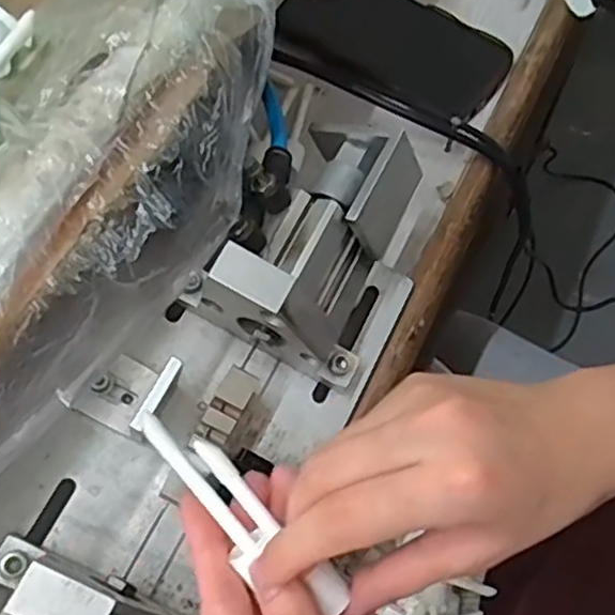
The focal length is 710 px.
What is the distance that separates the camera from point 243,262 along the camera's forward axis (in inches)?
12.93

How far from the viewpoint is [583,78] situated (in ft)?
4.49

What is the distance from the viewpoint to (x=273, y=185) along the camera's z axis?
0.34 m

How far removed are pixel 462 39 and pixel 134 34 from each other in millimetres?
284

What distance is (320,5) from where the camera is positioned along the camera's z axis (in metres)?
0.54

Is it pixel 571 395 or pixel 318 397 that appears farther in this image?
pixel 318 397

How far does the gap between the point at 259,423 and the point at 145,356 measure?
6.9 cm

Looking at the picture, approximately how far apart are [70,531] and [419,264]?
0.25 metres

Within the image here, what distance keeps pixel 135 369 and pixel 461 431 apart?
19.9cm

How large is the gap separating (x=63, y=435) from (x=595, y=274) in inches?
44.37

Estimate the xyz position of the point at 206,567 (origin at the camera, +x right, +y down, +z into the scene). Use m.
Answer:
(-0.037, 0.095, 0.259)

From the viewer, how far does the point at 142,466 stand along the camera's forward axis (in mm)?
359

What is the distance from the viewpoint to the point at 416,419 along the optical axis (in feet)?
0.76

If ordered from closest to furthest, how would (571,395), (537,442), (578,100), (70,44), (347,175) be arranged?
(537,442) → (571,395) → (70,44) → (347,175) → (578,100)

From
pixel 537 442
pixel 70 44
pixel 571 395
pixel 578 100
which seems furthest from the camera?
pixel 578 100

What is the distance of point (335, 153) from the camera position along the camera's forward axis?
1.317ft

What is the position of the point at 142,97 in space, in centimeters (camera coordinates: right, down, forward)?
(-6.8, -8.7, 30.4)

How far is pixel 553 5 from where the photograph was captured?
530mm

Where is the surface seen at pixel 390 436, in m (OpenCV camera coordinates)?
(0.028, 0.043, 0.231)

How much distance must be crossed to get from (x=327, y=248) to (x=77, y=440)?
156 mm

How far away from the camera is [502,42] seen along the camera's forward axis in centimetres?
50.2

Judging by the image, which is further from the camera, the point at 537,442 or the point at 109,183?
the point at 109,183

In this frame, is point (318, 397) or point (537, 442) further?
point (318, 397)
